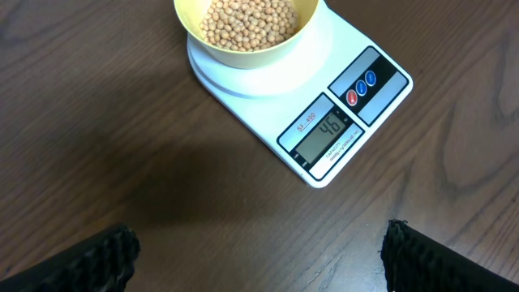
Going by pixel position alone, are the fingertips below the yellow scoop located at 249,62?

yes

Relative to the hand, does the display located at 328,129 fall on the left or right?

right

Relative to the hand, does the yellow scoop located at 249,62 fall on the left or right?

left

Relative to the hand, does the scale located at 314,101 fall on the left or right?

right

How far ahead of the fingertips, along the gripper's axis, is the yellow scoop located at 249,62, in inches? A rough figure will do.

6

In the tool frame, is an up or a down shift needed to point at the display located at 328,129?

down

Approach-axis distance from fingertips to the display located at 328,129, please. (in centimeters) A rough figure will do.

16

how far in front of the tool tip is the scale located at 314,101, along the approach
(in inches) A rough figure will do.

7

